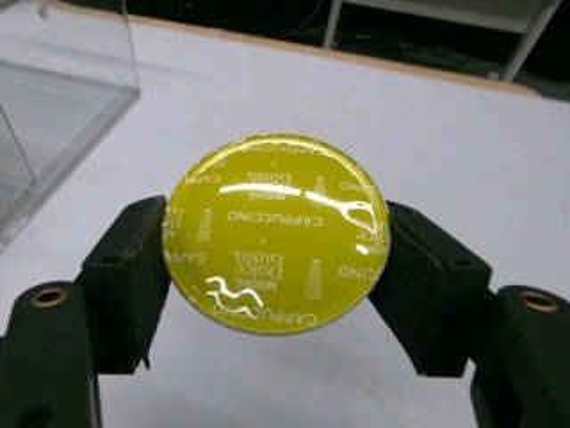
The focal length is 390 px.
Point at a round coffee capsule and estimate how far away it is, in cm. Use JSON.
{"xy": [276, 234], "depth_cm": 8.5}
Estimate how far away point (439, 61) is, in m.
1.801
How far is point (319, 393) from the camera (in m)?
0.176
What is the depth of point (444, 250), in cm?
7.4
